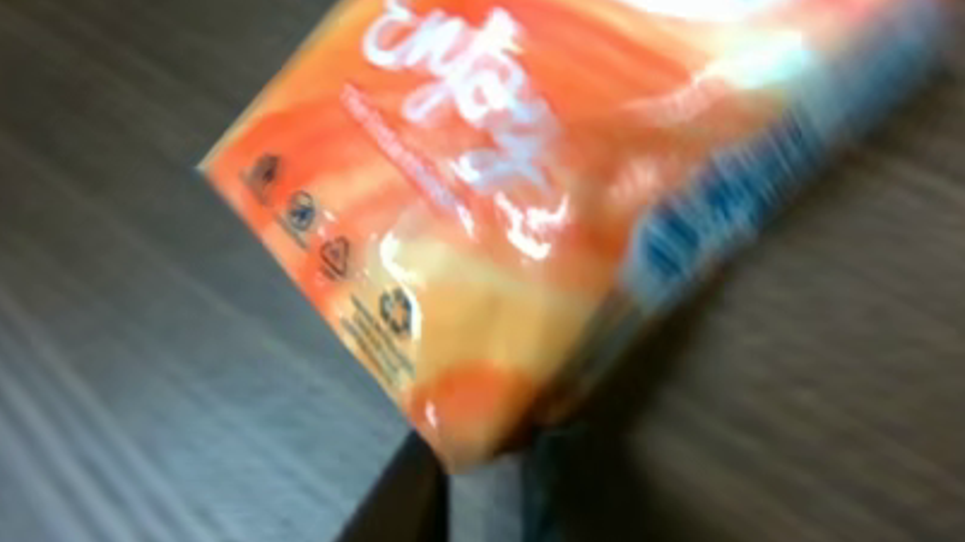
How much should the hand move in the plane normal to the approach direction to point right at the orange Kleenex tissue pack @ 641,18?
Go 1.6 cm right and 5.3 cm up.
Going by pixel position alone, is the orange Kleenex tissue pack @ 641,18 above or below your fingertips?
The orange Kleenex tissue pack @ 641,18 appears above the fingertips in the photo.
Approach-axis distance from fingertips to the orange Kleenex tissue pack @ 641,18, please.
Estimated 0.7 cm.
